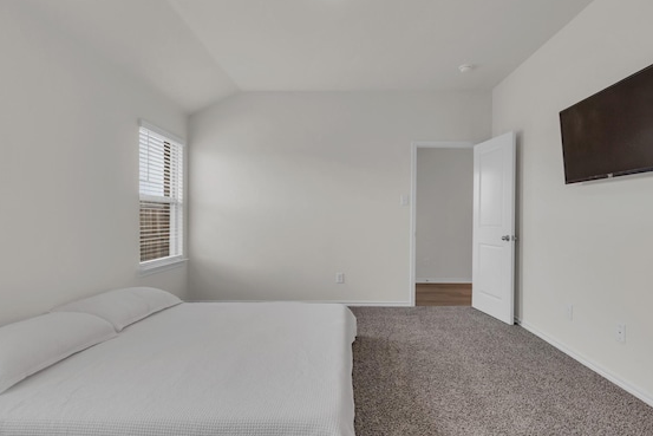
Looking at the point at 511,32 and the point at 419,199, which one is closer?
the point at 511,32

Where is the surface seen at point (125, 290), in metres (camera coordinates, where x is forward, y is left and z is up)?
(2.63, 1.46, -0.52)

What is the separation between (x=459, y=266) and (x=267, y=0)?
4.99 metres

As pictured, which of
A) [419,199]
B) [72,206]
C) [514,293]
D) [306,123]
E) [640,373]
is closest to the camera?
[640,373]

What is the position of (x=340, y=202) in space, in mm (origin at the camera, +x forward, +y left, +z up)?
(4280, -179, 190)

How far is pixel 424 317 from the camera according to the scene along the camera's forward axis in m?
3.79

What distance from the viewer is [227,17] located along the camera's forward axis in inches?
106

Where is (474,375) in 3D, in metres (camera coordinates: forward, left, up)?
(2.39, -1.02, -1.08)

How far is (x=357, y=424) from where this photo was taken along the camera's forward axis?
184 cm

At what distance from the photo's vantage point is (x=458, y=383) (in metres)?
2.28

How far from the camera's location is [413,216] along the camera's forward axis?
420cm

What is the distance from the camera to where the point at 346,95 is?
168 inches

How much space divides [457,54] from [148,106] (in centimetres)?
297

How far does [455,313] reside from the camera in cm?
389

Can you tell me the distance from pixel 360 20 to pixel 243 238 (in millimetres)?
2727

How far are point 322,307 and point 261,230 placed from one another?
6.25 ft

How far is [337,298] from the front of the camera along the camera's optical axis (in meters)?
4.32

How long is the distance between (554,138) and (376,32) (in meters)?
1.75

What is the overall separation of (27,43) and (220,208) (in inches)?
96.0

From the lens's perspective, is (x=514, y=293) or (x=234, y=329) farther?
(x=514, y=293)

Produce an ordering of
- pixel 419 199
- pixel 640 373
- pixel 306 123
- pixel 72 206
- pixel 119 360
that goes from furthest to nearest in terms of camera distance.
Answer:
pixel 419 199 → pixel 306 123 → pixel 72 206 → pixel 640 373 → pixel 119 360

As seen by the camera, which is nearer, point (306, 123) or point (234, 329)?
point (234, 329)

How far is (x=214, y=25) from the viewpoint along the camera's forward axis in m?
2.82
